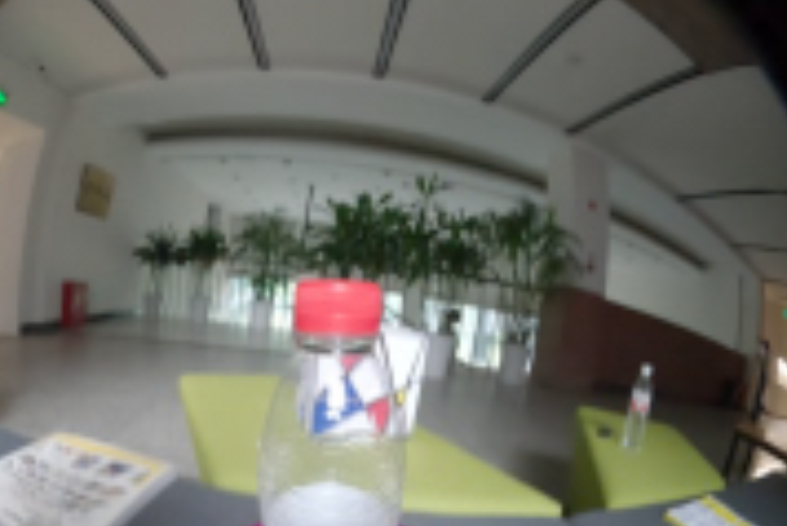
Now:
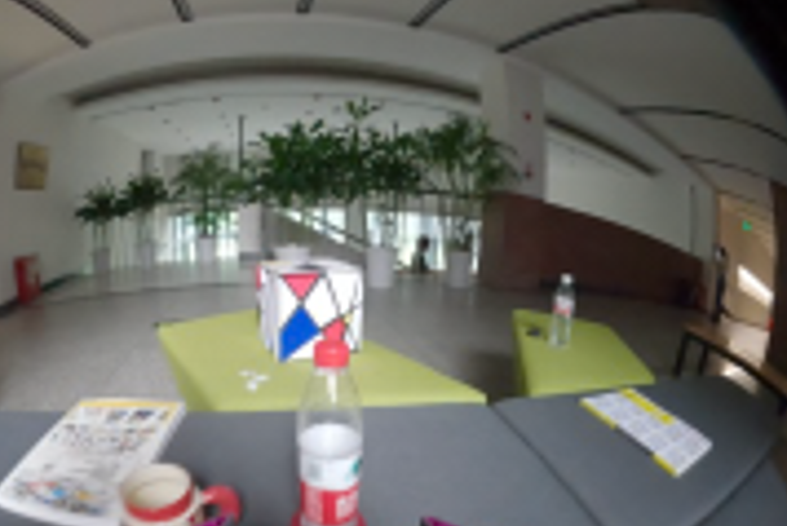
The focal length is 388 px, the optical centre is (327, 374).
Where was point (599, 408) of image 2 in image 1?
[684, 522]
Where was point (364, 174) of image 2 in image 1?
[428, 255]
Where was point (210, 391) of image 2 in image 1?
[215, 459]
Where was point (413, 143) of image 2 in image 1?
[479, 227]
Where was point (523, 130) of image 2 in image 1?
[588, 220]
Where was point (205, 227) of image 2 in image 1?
[262, 291]
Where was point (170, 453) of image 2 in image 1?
out of view
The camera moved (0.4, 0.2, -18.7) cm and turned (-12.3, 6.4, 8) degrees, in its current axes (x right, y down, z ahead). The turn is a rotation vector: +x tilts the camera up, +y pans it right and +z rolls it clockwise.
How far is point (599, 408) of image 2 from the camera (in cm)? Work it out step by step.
In image 1: (684, 522)
Lens distortion: too large to triangulate
Depth by eye ≈ 67.9 cm
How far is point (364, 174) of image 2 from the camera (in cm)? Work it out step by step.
In image 1: (428, 255)
Lens distortion: too large to triangulate
Depth by eye ≈ 345.9 cm
